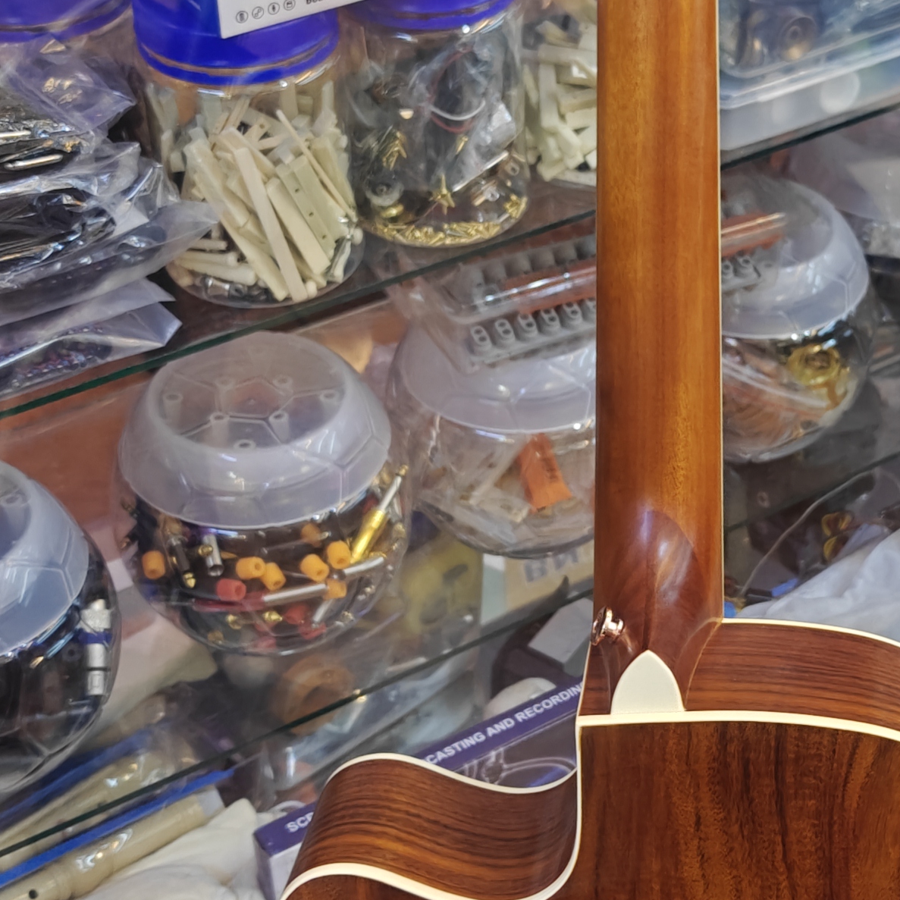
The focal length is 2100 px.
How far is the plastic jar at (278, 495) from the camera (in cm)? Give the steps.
Edges: (260, 332), (260, 658)
Actual size ≈ 18.0 cm
Apparent size = 658 − 332 = 326 px
Depth = focal length × actual size / apparent size = 2100 × 18.0 / 326 = 116.0 cm
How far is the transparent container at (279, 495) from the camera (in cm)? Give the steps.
Edges: (260, 333), (260, 657)
Actual size ≈ 17.9 cm
Apparent size = 657 − 333 = 324 px
Depth = focal length × actual size / apparent size = 2100 × 17.9 / 324 = 116.0 cm
